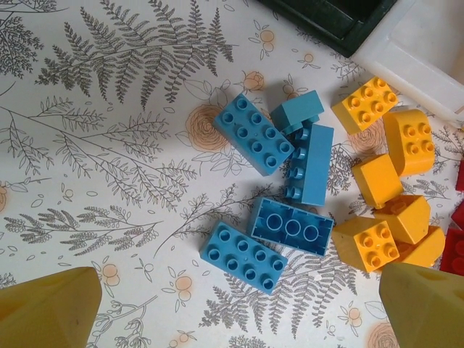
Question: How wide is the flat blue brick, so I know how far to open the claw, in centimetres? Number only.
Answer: 3.2

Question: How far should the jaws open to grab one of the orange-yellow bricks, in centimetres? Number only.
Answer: 3.5

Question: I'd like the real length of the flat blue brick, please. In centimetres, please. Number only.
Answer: 6.3

